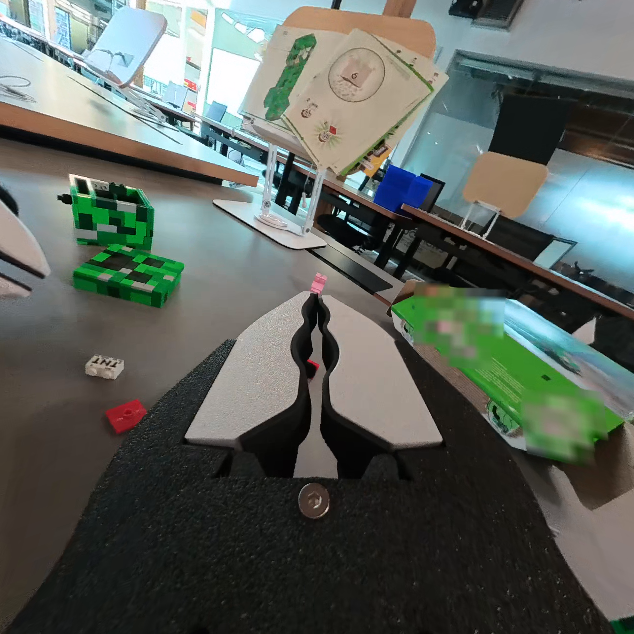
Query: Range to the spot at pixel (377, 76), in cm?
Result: I'd say 40.2 cm.
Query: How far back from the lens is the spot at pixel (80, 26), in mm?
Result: Looks like 4135 mm.
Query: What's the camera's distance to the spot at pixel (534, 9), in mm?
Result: Somewhere near 2626 mm.
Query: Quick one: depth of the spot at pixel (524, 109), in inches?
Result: Close to 44.8 in.
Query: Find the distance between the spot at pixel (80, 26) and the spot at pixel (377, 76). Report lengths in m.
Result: Approximately 6.733 m.
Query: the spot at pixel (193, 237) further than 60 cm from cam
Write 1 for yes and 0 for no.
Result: 0
